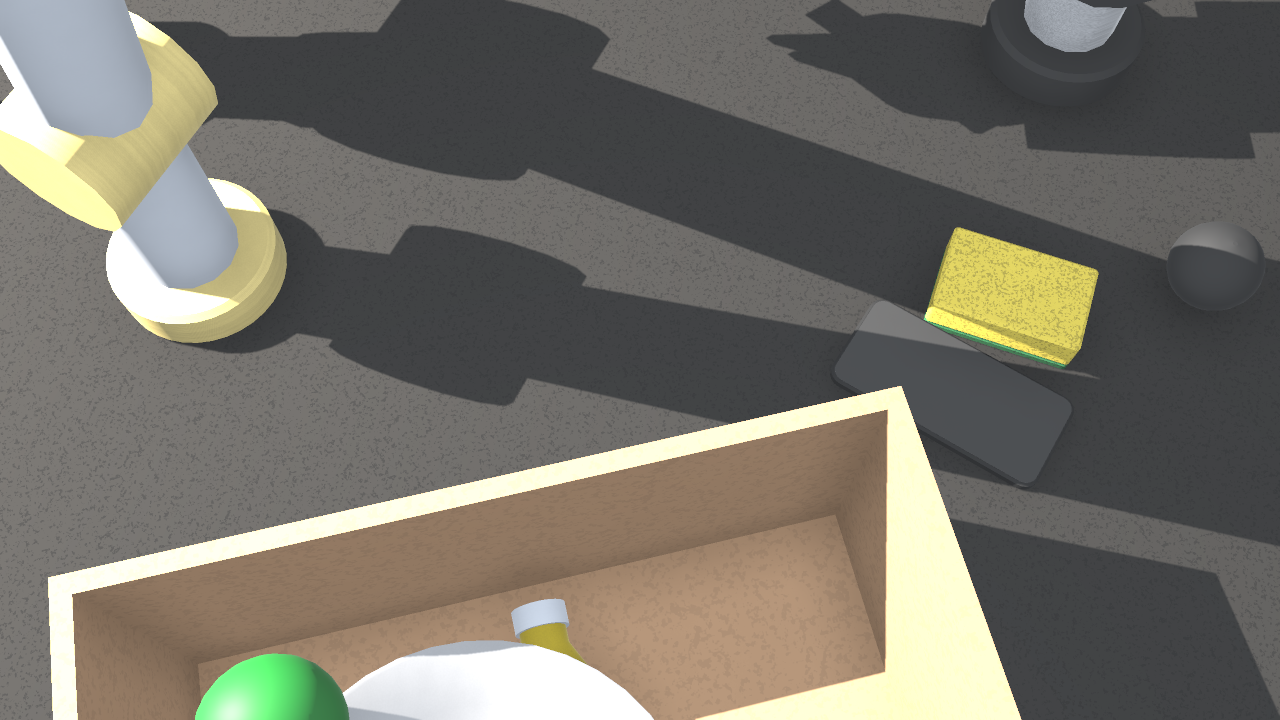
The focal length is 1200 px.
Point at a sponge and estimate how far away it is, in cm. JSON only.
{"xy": [1012, 298], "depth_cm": 75.0}
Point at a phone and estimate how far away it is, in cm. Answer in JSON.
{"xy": [956, 393], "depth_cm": 74.8}
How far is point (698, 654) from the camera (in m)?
0.69
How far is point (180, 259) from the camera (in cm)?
71.8
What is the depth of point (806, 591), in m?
0.70
